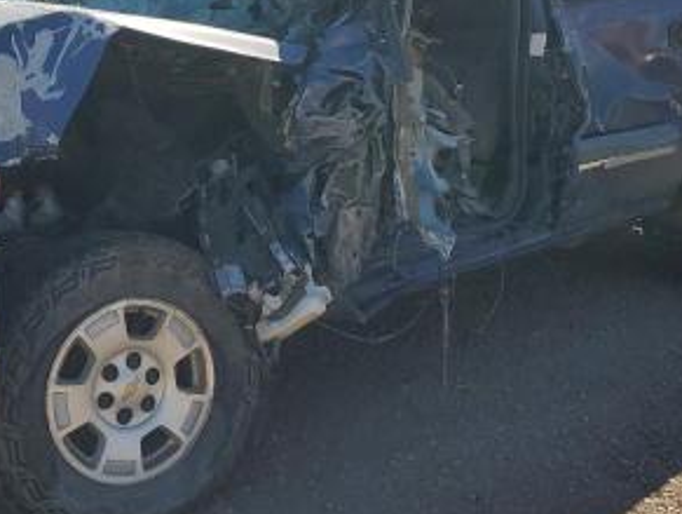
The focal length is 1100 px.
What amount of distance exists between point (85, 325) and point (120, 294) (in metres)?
0.13

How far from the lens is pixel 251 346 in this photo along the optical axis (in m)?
3.39

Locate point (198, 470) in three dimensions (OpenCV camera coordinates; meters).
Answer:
(-0.43, 0.63, 3.32)

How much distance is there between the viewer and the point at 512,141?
4.36 m

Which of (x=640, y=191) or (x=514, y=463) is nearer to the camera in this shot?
(x=514, y=463)

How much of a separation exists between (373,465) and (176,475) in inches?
27.8

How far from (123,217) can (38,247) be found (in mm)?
355

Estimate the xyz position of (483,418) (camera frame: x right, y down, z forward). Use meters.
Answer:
(0.49, 0.56, 4.00)

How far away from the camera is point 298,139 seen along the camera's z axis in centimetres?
339

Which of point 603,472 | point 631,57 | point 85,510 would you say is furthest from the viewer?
point 631,57

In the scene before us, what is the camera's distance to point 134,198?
3.35m

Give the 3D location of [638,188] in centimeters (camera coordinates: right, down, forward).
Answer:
(122, -29, 469)

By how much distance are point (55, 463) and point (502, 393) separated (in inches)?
71.1

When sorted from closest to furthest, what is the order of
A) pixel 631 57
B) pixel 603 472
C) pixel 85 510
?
1. pixel 85 510
2. pixel 603 472
3. pixel 631 57

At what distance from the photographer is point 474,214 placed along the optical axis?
14.0ft

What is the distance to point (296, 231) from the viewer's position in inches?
136

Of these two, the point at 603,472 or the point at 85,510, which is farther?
the point at 603,472

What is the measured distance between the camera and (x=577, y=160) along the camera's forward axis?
14.2 feet

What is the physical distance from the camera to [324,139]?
3426mm

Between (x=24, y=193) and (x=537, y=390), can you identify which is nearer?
(x=24, y=193)

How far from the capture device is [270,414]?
13.0 ft

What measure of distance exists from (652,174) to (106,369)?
2629 mm

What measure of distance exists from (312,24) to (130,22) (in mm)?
753
